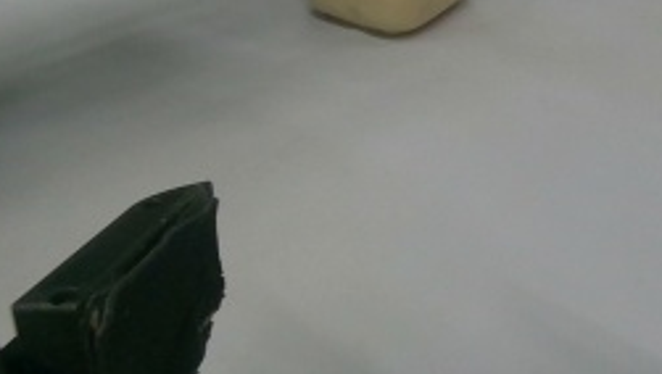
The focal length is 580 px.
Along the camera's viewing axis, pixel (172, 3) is 38.3 cm out.
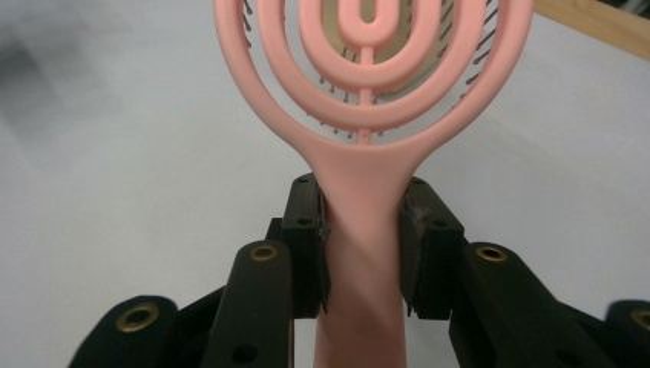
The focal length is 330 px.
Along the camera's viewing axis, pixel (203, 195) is 21.6 cm out.
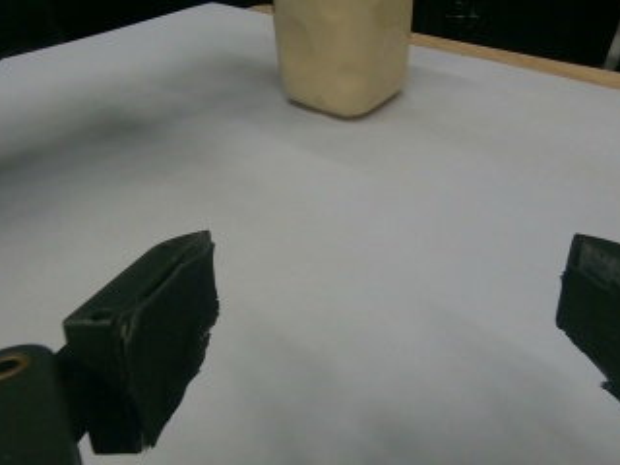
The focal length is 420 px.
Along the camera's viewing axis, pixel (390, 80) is 31.6 cm out.
